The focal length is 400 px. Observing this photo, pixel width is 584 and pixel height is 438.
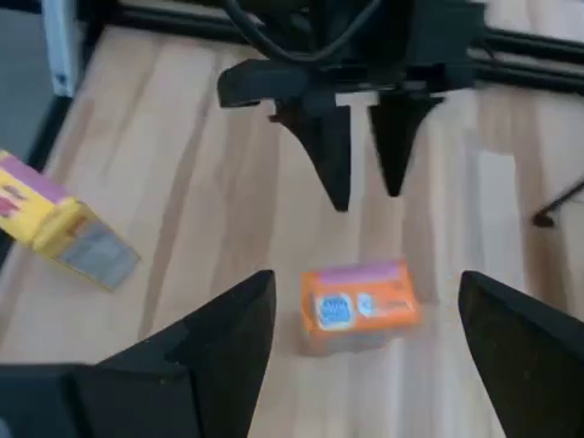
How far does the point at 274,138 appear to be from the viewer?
42.6 centimetres

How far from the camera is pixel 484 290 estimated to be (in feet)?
0.29

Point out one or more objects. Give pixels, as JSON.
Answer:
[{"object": "orange box", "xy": [357, 308]}]

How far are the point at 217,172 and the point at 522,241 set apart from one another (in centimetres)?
32.1

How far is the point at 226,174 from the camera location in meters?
0.41

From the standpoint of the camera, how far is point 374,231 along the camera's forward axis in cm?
38.8

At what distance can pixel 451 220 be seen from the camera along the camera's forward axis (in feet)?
1.29

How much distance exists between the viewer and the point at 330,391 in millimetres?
333

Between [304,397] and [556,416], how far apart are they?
0.963ft

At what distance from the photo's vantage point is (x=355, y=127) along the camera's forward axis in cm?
43.2

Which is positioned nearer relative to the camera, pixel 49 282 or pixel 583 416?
pixel 583 416

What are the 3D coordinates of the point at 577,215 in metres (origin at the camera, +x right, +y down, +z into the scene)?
(0.272, -0.003, 0.351)

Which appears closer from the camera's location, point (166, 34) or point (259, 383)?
point (259, 383)

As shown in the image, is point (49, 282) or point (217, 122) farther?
point (217, 122)

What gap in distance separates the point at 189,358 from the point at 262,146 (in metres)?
0.37

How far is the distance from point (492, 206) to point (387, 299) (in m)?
0.22

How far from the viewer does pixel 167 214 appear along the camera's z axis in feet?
1.29

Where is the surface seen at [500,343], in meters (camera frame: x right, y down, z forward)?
(0.045, 0.027, 0.081)
